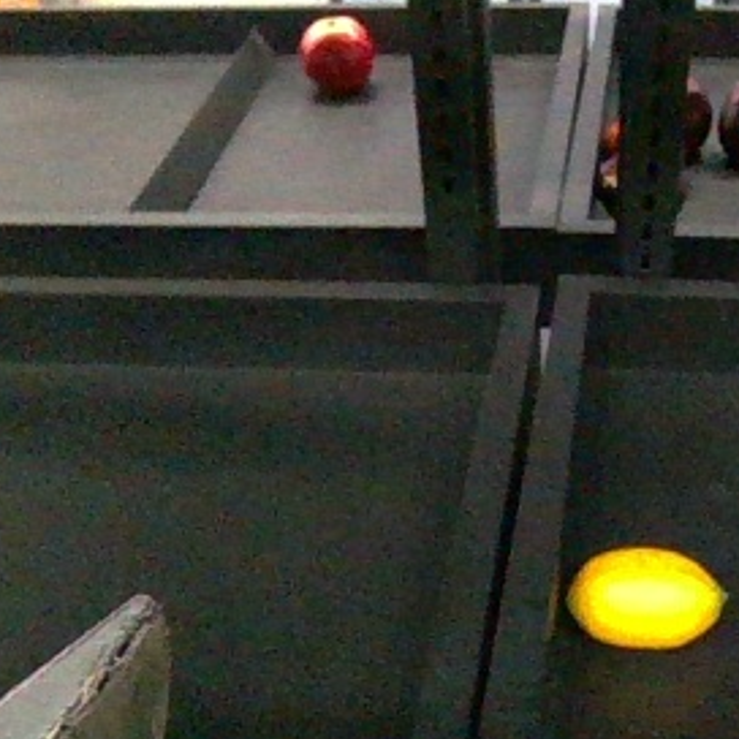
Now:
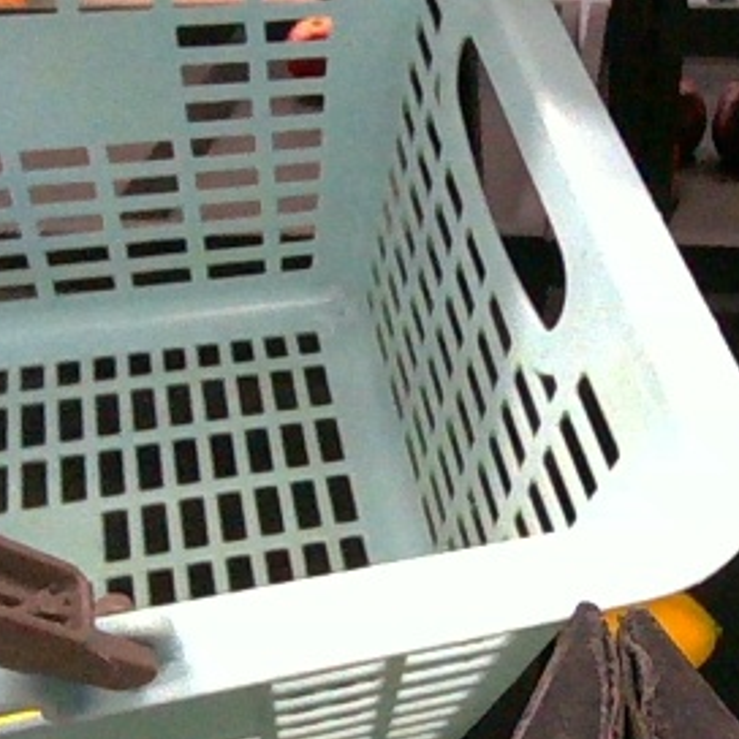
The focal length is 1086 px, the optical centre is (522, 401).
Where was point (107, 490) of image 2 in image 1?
moved
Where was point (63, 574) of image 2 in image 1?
moved
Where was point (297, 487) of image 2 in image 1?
moved
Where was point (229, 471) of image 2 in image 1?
moved
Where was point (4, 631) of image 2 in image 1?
moved
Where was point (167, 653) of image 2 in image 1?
moved
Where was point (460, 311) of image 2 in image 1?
moved
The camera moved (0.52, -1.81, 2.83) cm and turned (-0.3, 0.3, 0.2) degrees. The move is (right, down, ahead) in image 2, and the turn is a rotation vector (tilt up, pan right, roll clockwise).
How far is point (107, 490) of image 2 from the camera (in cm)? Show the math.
Same point in image 1: it moved, so can't triangulate
Depth by eye ≈ 39.6 cm
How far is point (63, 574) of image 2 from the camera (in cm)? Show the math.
Same point in image 1: it moved, so can't triangulate
Depth by eye ≈ 15.6 cm
